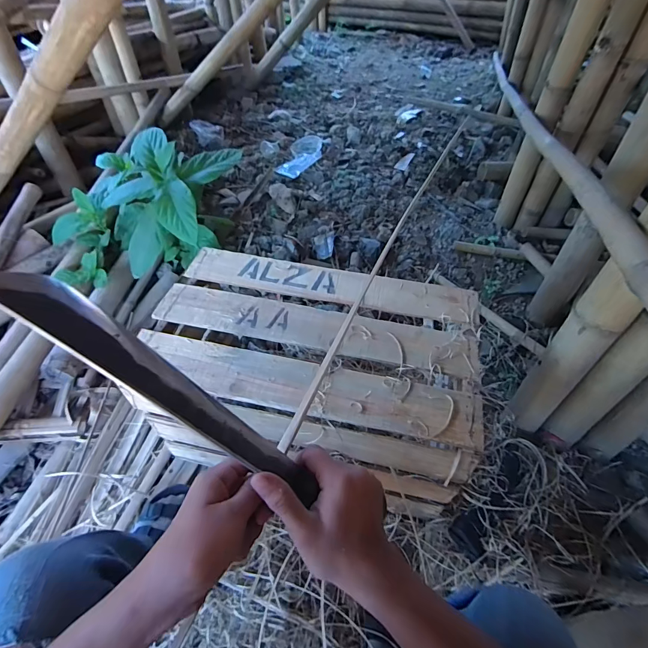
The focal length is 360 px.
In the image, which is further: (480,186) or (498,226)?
(480,186)

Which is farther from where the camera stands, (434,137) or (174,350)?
(434,137)

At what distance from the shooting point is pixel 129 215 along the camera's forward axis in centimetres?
119.1

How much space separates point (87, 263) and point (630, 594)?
144.1cm

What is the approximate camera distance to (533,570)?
0.616 metres

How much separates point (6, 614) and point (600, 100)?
167.1 cm

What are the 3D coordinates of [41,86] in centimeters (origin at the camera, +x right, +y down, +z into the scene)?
(-55.4, -46.6, 71.5)

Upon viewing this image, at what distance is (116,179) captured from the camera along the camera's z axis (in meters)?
1.169

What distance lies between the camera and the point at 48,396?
95.8 centimetres

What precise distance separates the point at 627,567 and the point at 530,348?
520 millimetres

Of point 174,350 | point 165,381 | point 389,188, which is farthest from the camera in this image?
point 389,188

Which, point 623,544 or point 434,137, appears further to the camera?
point 434,137

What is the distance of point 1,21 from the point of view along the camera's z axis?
106.3cm

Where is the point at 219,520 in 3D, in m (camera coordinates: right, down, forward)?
(-0.077, 0.144, 0.267)

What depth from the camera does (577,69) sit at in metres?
1.111

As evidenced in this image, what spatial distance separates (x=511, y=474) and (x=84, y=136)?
2038 millimetres

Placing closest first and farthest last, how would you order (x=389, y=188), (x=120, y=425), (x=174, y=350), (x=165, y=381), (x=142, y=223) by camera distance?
(x=165, y=381) < (x=174, y=350) < (x=120, y=425) < (x=142, y=223) < (x=389, y=188)

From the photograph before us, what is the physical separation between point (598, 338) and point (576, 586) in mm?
432

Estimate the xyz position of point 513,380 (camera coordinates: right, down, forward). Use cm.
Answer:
(53.3, 15.8, 102.7)

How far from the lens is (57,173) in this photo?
145.8 cm

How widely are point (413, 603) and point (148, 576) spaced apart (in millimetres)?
201

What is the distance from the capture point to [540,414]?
0.835m

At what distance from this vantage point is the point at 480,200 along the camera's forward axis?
163.3cm
